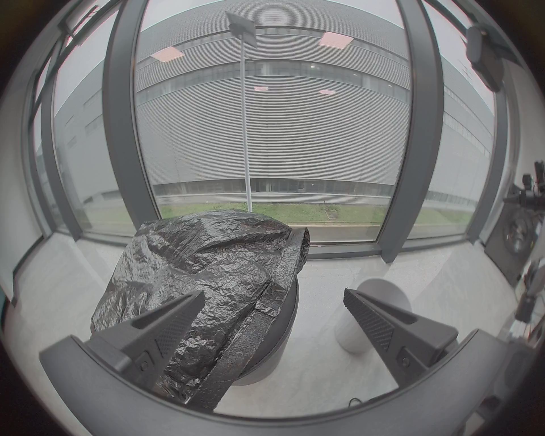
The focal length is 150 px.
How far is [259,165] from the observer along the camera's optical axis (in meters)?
0.659

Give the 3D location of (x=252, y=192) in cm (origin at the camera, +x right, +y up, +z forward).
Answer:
(-10.2, 13.2, 72.4)

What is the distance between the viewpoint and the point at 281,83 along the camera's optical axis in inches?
18.82

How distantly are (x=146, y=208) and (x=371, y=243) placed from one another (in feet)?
4.425

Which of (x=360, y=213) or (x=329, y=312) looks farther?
(x=360, y=213)

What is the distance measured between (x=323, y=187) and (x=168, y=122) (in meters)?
0.834

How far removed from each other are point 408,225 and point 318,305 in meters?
0.623

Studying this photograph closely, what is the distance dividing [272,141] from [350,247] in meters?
0.744

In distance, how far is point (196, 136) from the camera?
582 millimetres

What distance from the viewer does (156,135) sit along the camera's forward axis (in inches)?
22.04

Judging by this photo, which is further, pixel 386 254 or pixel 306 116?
pixel 386 254

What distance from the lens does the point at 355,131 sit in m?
0.562

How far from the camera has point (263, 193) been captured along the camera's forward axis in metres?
0.724

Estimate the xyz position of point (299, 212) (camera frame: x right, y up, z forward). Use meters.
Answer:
(0.139, 0.036, 0.772)

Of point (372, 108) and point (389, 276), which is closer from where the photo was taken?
point (372, 108)

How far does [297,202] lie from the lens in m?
0.744

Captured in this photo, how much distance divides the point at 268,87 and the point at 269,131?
0.646 ft

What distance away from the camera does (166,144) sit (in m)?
0.588

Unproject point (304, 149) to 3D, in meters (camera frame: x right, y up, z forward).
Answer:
(0.142, 0.314, 0.620)

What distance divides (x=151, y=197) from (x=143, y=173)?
0.137 meters

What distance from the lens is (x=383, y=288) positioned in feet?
1.401
